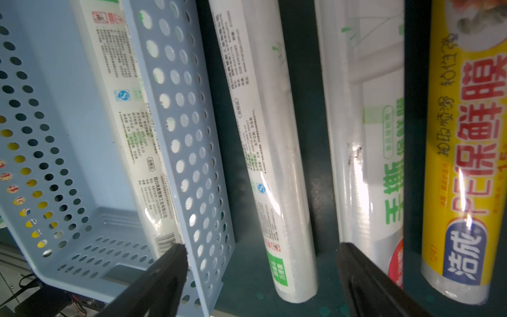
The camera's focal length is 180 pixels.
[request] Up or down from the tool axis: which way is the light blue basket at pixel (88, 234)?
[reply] down
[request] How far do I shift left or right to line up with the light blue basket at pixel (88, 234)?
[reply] left by 26.3 centimetres
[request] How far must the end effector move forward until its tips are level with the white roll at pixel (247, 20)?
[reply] ~7.7 centimetres
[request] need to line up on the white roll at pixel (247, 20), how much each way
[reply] left by 1.3 centimetres and up by 10.9 centimetres
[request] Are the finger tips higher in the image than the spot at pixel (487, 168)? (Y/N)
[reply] N
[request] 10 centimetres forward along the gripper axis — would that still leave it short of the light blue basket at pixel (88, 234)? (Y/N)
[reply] Y
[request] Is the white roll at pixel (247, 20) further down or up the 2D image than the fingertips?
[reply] up
